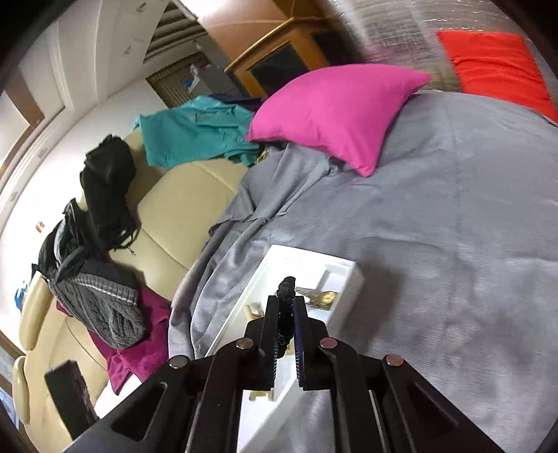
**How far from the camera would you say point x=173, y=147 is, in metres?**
The camera is 0.584 m from point x=173, y=147.

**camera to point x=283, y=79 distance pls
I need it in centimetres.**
It's roughly 71.1 cm from the lens.

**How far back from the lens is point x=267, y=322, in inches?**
Roughly 3.7 in from the viewpoint.

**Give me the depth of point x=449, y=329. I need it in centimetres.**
It's 15.3 cm away.

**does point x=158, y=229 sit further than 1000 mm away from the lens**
nope

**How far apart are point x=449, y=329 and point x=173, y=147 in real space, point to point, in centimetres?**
Just about 79.1 cm.

